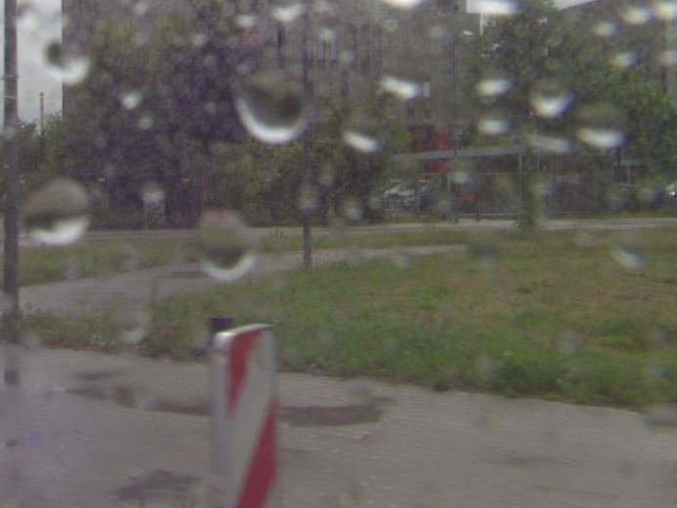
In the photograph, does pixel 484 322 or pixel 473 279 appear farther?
pixel 473 279

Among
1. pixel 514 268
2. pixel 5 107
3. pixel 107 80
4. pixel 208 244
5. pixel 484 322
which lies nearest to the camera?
pixel 5 107

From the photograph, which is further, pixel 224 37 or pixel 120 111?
pixel 120 111

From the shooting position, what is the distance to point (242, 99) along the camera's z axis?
22974mm

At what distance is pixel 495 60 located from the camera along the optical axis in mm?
29058

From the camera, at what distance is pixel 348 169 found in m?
40.2

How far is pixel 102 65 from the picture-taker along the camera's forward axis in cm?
3939

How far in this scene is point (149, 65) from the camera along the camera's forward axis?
3964 centimetres

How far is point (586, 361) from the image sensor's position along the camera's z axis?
7428 mm

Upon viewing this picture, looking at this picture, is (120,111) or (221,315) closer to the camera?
(221,315)

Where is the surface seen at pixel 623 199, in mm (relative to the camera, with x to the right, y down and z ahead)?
(12766, -2517, 48276)

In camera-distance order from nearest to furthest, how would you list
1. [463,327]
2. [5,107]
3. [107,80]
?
1. [5,107]
2. [463,327]
3. [107,80]

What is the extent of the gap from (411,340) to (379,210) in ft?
109

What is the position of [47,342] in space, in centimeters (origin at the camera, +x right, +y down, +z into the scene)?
(-257, 77, 832)

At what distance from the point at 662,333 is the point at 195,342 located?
14.6 feet

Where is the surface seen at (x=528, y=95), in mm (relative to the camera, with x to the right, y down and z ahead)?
(5208, -4347, 28774)

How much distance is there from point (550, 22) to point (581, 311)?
1983 centimetres

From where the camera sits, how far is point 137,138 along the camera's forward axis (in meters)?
38.2

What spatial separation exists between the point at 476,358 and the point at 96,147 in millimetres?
32390

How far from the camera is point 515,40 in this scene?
1145 inches

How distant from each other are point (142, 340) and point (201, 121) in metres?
15.0

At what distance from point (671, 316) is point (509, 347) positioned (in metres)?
3.99

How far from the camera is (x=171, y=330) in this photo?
799 centimetres
